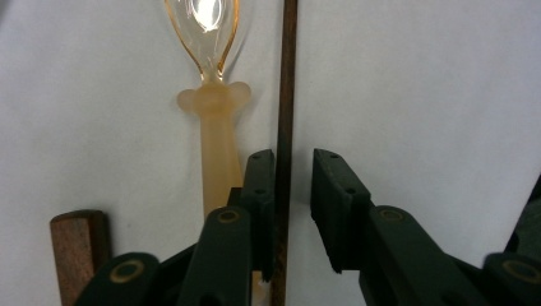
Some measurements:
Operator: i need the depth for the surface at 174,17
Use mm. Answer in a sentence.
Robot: The surface at 174,17 appears at a camera distance of 108 mm.
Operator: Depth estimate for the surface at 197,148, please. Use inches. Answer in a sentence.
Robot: In camera coordinates, the surface at 197,148 has a depth of 4.3 in.
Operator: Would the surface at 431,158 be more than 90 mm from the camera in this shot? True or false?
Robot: true
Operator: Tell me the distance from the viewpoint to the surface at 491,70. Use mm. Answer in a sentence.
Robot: Looking through the camera, the surface at 491,70 is about 116 mm away.
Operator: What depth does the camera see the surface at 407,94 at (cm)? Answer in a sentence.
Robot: Measured from the camera, the surface at 407,94 is 11.4 cm away.
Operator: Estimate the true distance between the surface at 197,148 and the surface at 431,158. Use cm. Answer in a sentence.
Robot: In the real scene, the surface at 197,148 and the surface at 431,158 are separated by 9.7 cm, point to point.
